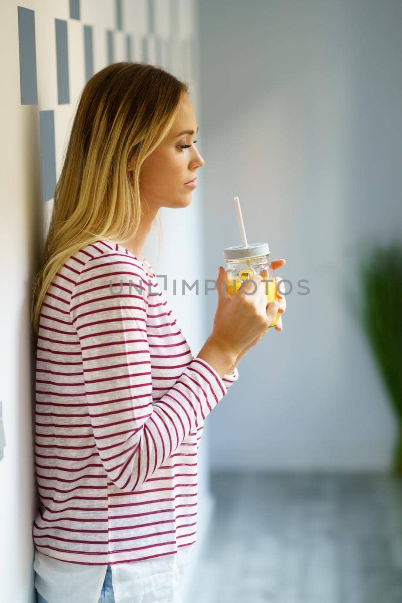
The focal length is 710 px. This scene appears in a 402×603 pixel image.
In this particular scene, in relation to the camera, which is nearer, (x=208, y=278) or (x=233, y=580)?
(x=233, y=580)

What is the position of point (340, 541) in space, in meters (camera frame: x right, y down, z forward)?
(0.57, 0.98, 2.94)

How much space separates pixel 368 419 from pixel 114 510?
267 cm

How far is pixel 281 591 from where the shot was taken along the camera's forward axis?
2632mm

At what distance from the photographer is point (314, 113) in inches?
132

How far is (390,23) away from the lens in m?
3.24

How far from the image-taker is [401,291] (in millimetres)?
3347

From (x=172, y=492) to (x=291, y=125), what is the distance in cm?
261

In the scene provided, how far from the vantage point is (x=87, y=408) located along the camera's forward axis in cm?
101

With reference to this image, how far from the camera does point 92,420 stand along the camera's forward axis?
0.95 metres

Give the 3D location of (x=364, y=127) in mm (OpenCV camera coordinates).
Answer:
(769, -815, 3331)

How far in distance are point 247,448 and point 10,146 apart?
285 cm

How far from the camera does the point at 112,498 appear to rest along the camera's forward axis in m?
1.03

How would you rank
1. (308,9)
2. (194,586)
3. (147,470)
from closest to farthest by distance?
(147,470) < (194,586) < (308,9)

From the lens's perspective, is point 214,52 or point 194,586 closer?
point 194,586

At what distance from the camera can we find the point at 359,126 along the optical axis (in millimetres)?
3335

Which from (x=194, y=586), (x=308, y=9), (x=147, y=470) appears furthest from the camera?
(x=308, y=9)

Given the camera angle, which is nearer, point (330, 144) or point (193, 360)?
point (193, 360)

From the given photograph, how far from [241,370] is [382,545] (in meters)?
1.07

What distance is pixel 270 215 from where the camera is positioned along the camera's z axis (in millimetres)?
3459

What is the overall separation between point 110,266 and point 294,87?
263 cm

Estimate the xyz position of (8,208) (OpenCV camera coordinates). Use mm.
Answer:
(-270, -130, 1000)

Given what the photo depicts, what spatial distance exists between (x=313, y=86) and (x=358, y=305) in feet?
3.48
